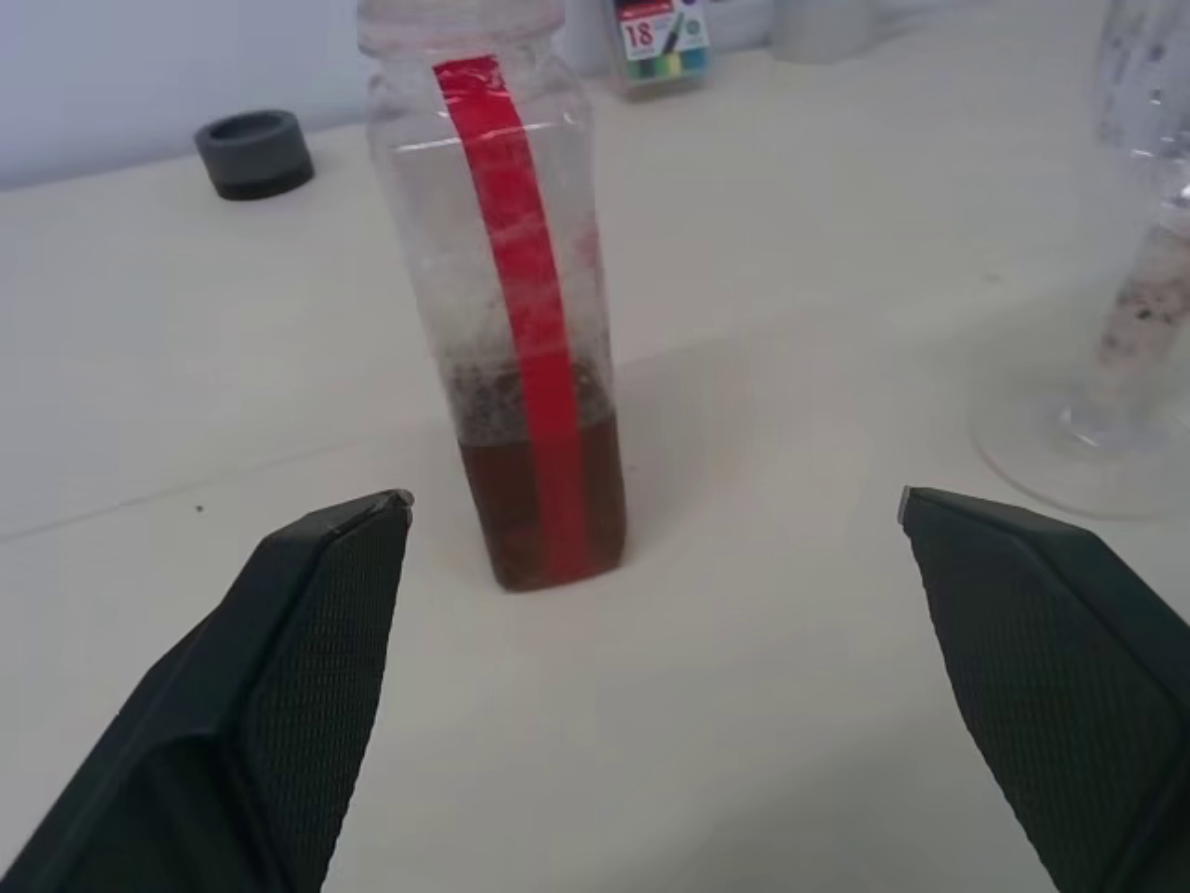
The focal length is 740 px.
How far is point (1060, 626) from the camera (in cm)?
6.9
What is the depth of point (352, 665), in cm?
7.9
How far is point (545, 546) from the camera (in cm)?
21.2
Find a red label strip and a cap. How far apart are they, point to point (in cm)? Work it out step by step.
Red label strip: pixel (473, 84), depth: about 14.1 cm
Cap: pixel (253, 153), depth: about 45.3 cm
Gap across the image: about 22.1 cm
Depth gap = 45.3 - 14.1 = 31.2 cm
Total distance = sqrt(gap across the image^2 + depth gap^2) = sqrt(22.1^2 + 31.2^2) = 38.2 cm
